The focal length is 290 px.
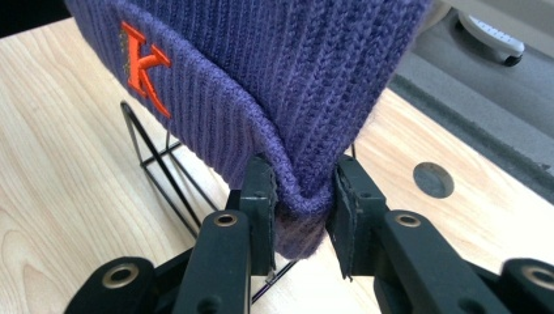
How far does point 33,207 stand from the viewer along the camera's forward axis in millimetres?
284

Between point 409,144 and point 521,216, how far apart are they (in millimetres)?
144

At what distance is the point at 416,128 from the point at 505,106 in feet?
4.03

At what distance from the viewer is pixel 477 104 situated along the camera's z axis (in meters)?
1.26

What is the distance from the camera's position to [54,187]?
29.7 cm

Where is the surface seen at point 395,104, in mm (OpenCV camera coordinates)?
(169, -75, 404)

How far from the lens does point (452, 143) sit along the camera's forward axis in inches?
14.68

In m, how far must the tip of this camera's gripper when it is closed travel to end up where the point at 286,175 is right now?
0.03

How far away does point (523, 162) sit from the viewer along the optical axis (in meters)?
1.10

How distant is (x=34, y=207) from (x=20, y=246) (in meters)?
0.04

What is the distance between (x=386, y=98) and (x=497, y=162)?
98.7 centimetres

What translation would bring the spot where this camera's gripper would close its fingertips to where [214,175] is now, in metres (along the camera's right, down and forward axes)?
(-0.077, 0.015, 0.204)

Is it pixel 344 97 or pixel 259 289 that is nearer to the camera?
pixel 344 97

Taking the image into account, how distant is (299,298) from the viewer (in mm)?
258

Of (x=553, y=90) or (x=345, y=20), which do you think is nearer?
(x=345, y=20)

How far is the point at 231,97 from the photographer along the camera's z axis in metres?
0.09

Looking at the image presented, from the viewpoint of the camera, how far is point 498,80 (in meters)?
1.36

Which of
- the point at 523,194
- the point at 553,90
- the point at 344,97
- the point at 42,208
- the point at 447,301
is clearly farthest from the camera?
the point at 553,90

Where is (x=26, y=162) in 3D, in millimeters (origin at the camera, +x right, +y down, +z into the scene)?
(-275, 7, 310)

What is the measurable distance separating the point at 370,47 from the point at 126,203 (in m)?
0.30

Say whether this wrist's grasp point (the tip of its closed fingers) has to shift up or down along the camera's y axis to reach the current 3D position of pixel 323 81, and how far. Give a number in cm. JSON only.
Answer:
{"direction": "up", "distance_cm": 2.5}

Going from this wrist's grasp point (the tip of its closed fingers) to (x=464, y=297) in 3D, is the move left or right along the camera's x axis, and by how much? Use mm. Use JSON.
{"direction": "right", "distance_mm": 21}

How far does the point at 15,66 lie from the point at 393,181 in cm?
52.2

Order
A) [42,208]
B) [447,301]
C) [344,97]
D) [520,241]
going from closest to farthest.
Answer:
[447,301] < [344,97] < [42,208] < [520,241]

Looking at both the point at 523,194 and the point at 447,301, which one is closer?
the point at 447,301

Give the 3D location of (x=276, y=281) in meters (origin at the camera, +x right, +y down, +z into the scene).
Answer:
(0.000, 0.117, 0.264)

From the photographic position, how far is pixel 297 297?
0.26 m
